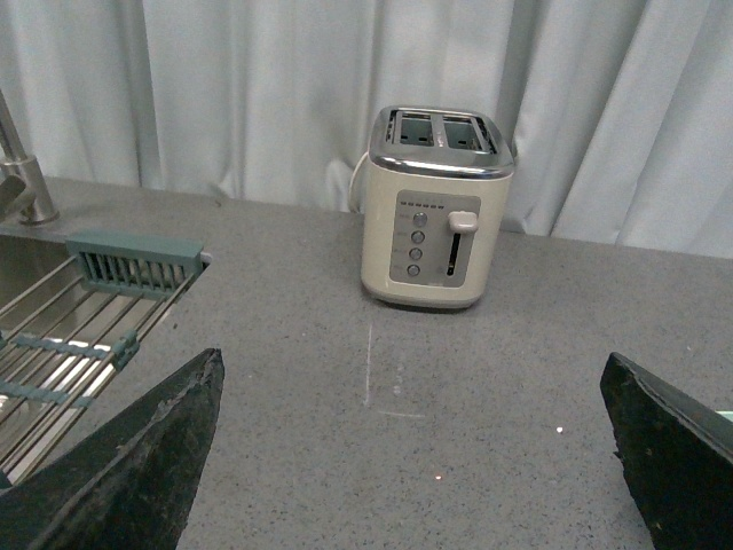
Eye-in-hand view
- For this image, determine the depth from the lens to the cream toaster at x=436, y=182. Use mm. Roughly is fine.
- 443 mm
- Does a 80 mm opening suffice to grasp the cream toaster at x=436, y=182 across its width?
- no
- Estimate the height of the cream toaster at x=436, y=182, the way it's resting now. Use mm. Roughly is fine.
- 185 mm
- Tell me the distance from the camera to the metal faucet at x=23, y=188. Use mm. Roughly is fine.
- 632 mm
